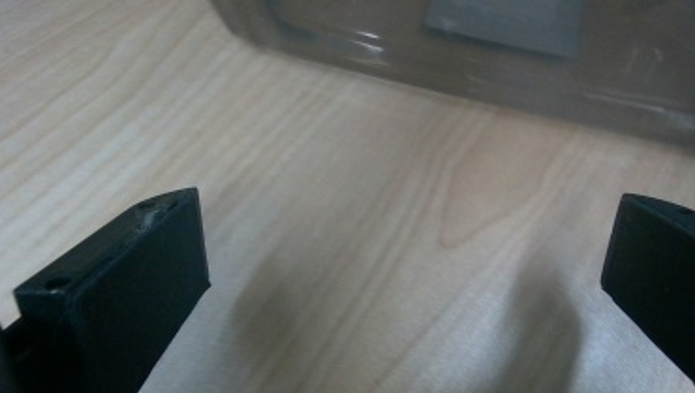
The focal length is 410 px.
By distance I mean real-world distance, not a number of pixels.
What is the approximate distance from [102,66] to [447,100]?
0.117 meters

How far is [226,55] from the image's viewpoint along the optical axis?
0.139m

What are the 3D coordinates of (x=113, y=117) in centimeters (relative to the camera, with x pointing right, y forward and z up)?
(-7.4, 13.2, 2.5)

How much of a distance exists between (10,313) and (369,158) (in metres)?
0.102

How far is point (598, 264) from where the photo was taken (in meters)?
0.105

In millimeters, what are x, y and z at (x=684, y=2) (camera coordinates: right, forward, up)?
(120, 138, 69)

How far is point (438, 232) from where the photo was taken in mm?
111

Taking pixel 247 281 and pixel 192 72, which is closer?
pixel 247 281

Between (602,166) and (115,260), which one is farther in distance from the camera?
(602,166)

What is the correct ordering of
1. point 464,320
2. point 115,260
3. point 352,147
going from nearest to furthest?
point 115,260
point 464,320
point 352,147

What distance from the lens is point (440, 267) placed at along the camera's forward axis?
0.107 m

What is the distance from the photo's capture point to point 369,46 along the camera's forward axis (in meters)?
0.138

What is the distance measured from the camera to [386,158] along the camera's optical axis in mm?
121

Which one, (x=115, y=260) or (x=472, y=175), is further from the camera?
(x=472, y=175)

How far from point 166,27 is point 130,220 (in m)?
0.101

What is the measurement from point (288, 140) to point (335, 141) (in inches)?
0.57

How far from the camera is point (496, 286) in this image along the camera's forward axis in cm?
10.5

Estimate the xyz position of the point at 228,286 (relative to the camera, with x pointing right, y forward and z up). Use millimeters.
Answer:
(-31, 109, -24)

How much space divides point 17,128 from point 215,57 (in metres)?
0.065

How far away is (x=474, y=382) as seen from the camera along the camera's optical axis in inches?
3.79

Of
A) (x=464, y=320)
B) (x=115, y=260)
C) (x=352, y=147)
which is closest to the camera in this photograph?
(x=115, y=260)

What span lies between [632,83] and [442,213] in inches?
3.07

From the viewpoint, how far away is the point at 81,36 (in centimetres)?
14.6
